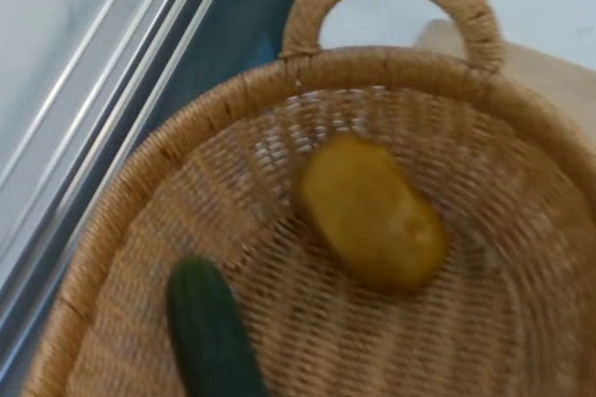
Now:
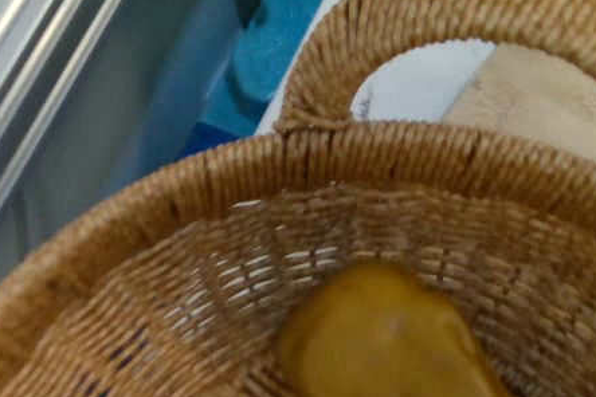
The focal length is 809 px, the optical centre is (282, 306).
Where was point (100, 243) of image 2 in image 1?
[187, 127]
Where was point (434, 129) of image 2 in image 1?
[365, 48]
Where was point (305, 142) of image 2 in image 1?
[296, 63]
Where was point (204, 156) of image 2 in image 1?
[242, 74]
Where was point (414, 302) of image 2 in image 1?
[362, 147]
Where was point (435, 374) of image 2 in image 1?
[374, 182]
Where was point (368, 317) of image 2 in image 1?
[337, 157]
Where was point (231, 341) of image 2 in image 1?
[266, 201]
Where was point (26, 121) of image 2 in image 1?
[135, 117]
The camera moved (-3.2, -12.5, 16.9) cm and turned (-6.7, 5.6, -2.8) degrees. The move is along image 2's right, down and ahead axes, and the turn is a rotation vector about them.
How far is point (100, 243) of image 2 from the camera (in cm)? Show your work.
Same point in image 1: (187, 127)
Lens distortion: small
With the camera's turn undone = (187, 127) rotated by (6.7, -5.6, 2.8) degrees = (113, 14)
Parallax in y = 14 - 243 = -229 px
Pixels from centre = 14 - 306 = -292 px
Depth = (focal length * move down - pixels from centre * move ahead) / parallax = (809 * (-12.5) - (-292) * 16.9) / (-229) = (-10112.5 - (-4934.8)) / (-229) = -5177.7 / (-229) = 22.6 cm
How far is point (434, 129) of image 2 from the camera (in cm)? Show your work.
Same point in image 1: (365, 48)
Lens distortion: small
With the camera's turn undone = (365, 48) rotated by (6.7, -5.6, 2.8) degrees = (303, -56)
Parallax in y = -56 - 129 = -185 px
Pixels from centre = -56 - 306 = -362 px
Depth = (focal length * move down - pixels from centre * move ahead) / parallax = (809 * (-12.5) - (-362) * 16.9) / (-185) = (-10112.5 - (-6117.8)) / (-185) = -3994.7 / (-185) = 21.6 cm
